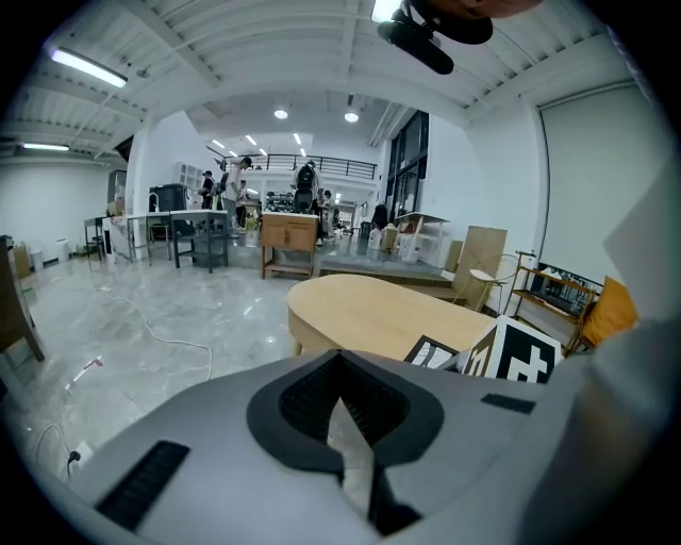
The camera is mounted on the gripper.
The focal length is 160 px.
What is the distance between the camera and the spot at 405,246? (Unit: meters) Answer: ~2.613 meters.
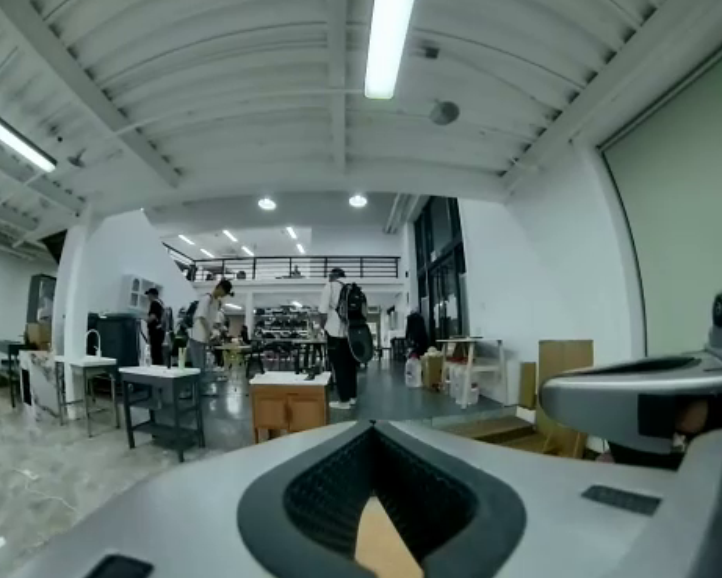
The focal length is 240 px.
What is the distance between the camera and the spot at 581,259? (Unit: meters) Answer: ~1.551 meters.
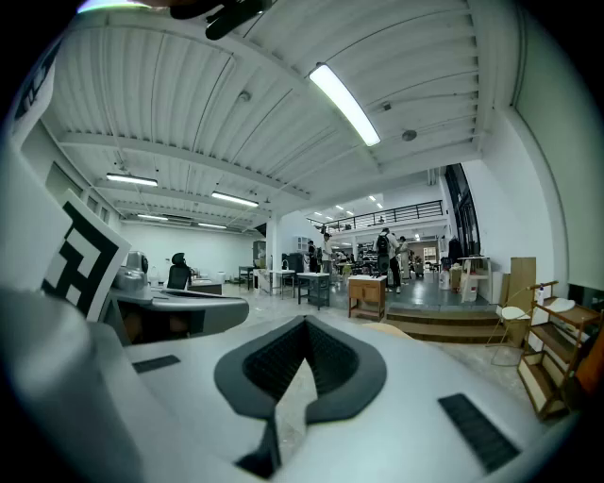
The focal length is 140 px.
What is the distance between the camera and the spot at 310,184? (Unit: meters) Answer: ~3.272 meters.
